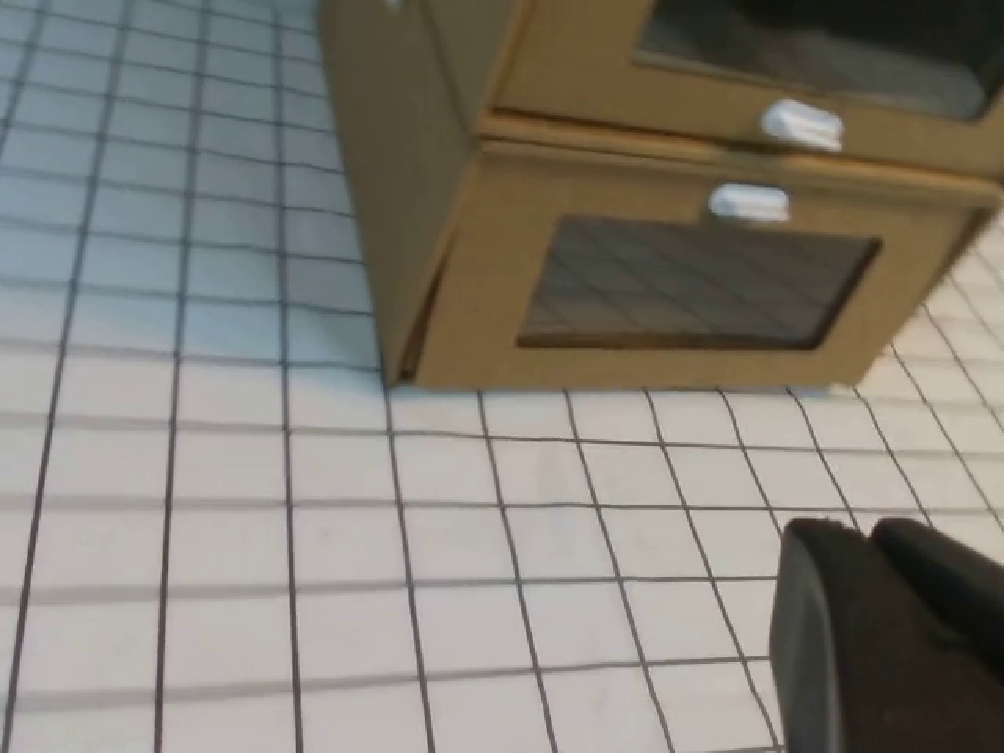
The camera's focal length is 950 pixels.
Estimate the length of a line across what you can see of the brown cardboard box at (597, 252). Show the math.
Physical size ≈ 31.4 cm
Edges: (349, 174), (884, 343)
Size in the image = √((884 - 349)² + (343 - 174)²) = 561 px
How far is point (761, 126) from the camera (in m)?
0.39
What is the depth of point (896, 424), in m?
0.56
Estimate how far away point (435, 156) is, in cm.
40.5
